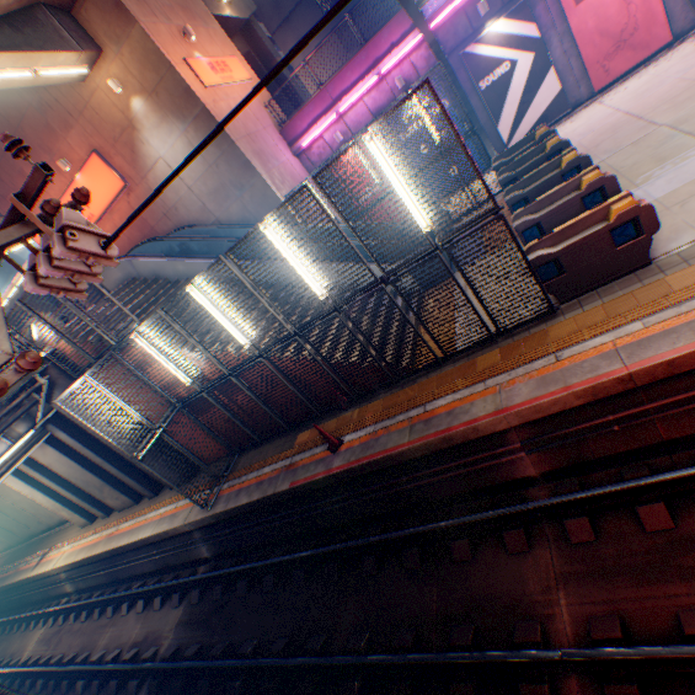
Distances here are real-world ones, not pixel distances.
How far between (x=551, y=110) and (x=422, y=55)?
18.8 feet

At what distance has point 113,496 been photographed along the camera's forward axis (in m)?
15.8

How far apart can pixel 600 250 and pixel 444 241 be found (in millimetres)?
2876

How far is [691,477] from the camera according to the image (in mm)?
5196

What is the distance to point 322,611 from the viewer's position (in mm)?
7751

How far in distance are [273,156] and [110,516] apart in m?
17.1

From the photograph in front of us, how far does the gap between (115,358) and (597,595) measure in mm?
12155

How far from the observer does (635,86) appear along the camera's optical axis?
14.2m

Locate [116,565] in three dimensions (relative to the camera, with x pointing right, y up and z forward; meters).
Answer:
(-8.67, -8.21, 14.79)

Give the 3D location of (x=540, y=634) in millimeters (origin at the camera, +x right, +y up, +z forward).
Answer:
(2623, -3892, 5145)

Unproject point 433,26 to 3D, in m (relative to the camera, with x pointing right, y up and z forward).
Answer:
(3.22, 11.89, 14.92)

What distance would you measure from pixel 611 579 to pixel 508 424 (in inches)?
103

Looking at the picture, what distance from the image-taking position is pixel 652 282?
22.4 feet

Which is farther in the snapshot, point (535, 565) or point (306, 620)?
point (306, 620)

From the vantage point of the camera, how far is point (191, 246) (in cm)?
1591

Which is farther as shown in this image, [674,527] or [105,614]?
[105,614]

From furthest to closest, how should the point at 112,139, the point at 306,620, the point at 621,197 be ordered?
the point at 112,139
the point at 306,620
the point at 621,197

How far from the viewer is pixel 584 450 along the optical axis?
654 centimetres

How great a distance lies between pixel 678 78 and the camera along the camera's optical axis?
12353 millimetres

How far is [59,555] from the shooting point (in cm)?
1755

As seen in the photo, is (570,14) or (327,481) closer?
(327,481)

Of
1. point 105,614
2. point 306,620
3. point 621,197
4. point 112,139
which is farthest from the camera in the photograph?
point 112,139

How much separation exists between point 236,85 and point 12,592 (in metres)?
27.2
